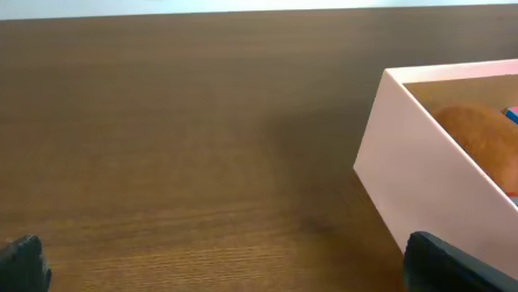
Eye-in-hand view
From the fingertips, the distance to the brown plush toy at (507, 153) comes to 9 inches.
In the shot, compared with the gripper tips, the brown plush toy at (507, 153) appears higher.
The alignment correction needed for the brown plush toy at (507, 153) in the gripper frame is 7 inches right and 2 inches down.
